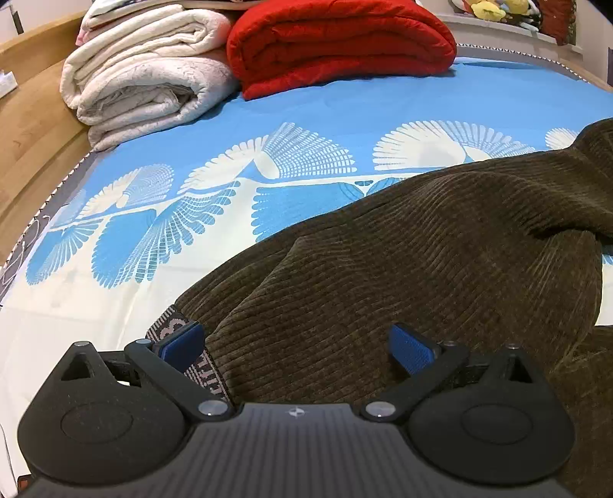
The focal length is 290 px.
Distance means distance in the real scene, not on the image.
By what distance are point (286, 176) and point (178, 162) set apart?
0.256 m

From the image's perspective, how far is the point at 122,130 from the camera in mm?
699

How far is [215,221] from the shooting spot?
332 millimetres

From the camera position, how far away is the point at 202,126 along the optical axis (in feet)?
1.981

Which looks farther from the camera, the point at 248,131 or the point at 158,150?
the point at 158,150

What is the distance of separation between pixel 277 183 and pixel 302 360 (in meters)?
0.240

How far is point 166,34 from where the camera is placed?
53.1 cm

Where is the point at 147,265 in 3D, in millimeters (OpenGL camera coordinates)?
(-182, -12, -311)

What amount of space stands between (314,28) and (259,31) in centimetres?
12.4

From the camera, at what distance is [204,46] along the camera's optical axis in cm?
55.8

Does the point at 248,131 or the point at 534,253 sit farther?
the point at 248,131

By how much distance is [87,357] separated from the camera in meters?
0.072

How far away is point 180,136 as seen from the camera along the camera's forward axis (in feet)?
1.962

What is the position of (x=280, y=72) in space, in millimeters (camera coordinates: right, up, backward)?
(-46, 450, -598)

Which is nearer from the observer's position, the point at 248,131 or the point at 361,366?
the point at 361,366

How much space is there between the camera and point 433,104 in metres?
0.446

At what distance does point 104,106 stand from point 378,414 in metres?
0.973
